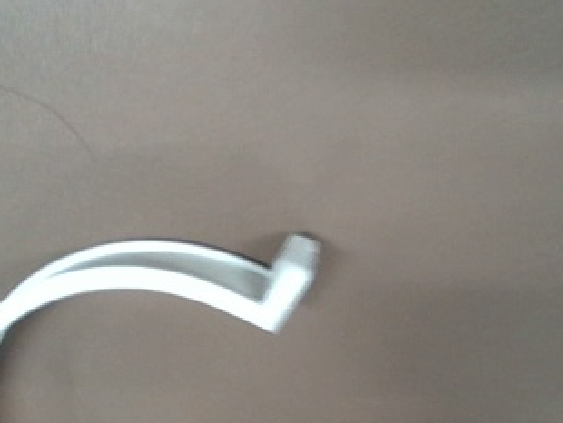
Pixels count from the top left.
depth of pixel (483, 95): 0.221m
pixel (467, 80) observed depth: 0.220m
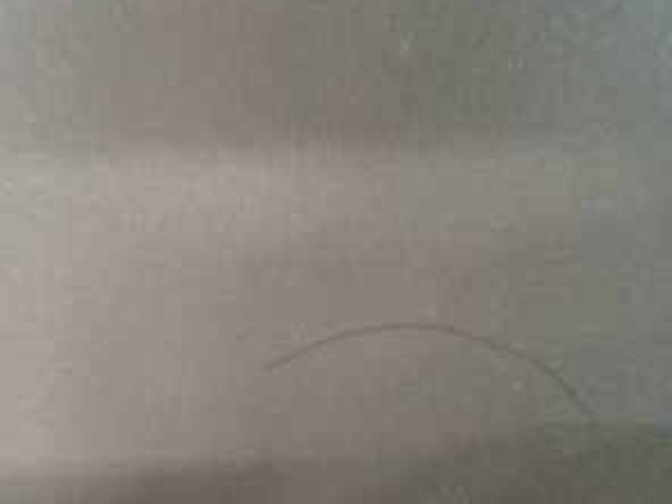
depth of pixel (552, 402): 0.170m
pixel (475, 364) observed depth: 0.167m
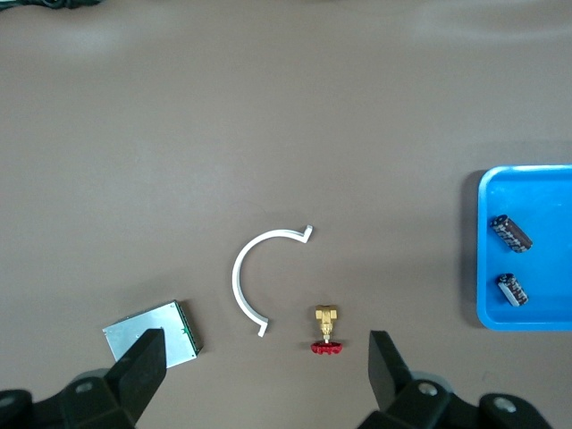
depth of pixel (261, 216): 0.583m
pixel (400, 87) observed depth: 0.564m
